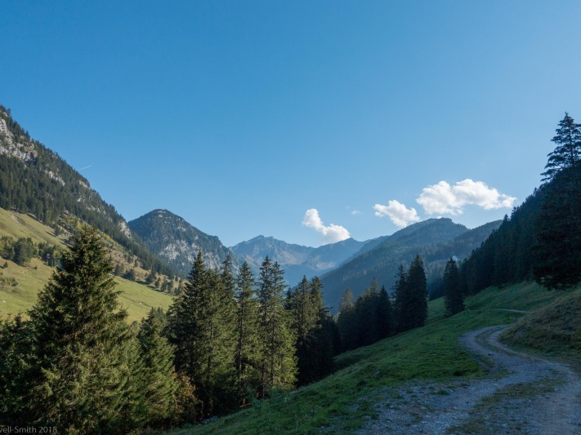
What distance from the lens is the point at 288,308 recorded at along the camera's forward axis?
2268 inches

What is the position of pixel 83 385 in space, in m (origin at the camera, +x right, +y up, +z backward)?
(-12.55, -10.27, -19.20)

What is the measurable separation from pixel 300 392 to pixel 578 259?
27921 mm

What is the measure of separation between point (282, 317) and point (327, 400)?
28.5 meters

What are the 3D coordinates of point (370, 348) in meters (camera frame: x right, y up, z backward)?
(15.25, -24.88, -58.13)

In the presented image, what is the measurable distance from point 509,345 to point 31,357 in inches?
1337

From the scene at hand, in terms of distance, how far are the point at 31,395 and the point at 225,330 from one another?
812 inches

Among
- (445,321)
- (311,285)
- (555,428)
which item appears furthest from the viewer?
(311,285)

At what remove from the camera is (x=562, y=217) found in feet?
96.5

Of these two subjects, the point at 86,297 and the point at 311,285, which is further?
the point at 311,285

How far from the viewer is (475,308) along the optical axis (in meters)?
63.6

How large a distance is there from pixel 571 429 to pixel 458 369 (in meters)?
10.3

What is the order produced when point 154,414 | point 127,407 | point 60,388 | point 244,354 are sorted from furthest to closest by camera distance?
point 244,354, point 154,414, point 127,407, point 60,388

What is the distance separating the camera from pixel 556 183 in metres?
30.6

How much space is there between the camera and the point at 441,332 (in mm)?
40454

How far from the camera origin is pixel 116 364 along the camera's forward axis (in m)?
20.9

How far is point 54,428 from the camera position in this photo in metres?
18.3

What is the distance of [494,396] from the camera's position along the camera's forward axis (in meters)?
12.8

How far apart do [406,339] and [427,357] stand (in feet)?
88.5

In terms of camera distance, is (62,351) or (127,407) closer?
(62,351)

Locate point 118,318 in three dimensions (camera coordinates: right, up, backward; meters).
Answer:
(-11.72, -6.94, -21.43)

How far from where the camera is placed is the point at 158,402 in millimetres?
29271

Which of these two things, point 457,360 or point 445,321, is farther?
point 445,321
